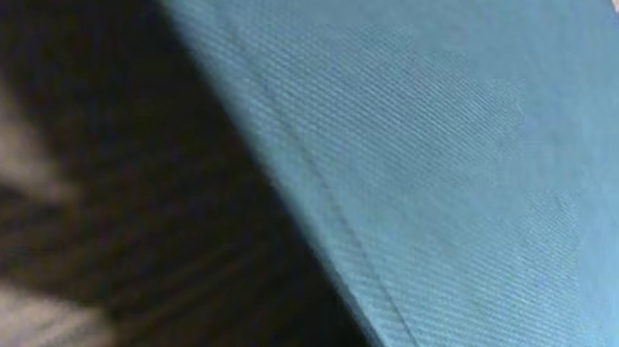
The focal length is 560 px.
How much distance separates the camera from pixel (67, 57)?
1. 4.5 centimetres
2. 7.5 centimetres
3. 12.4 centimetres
3.
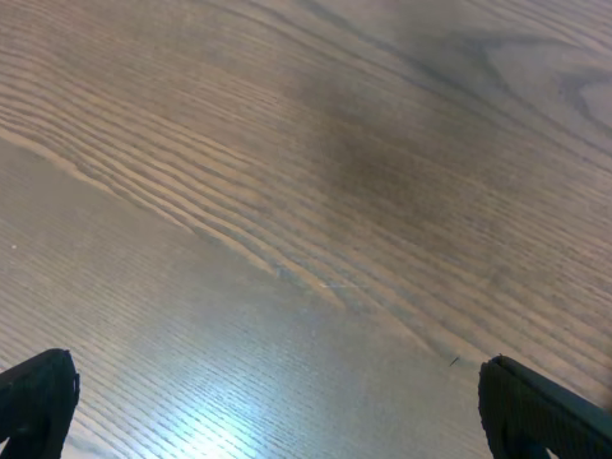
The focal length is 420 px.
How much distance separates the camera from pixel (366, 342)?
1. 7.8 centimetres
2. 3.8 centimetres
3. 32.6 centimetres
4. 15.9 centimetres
3.
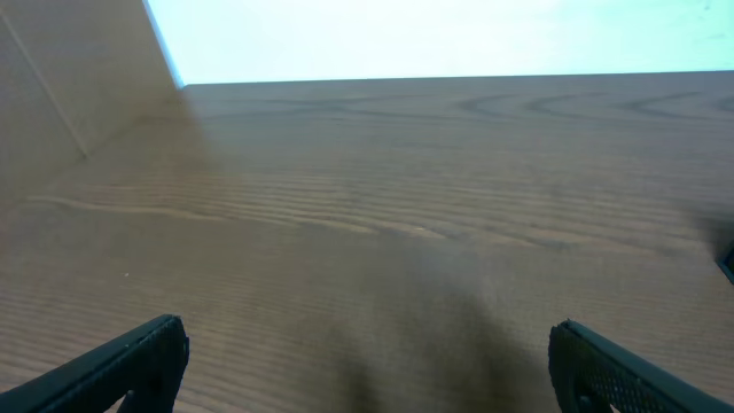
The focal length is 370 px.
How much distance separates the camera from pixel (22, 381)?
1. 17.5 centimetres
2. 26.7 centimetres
2.
